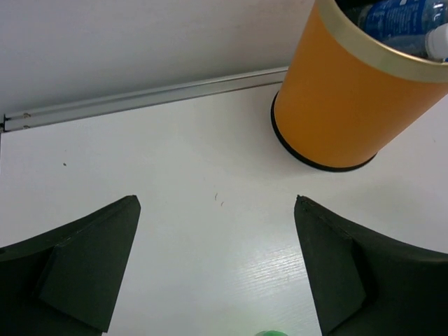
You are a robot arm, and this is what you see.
Given a maximum fingertip travel of 200mm, is the bin at (352, 91) out of reach of the gripper? Write 1 for yes and 0 for no.
Answer:
1
Is the Euclidean distance from the gripper fingertips to the plain white cap at (437, 36) greater than 200mm? Write 1 for yes and 0 for no.
Answer:
1
Relative to the plain white cap at (437, 36), where is the blue label at (393, 17) along the camera's left/right, up/down and forward/back axes? I need it in millimeters. A rough figure will do. Count right and down and forward as positive.
Answer:
-7, -53, 61
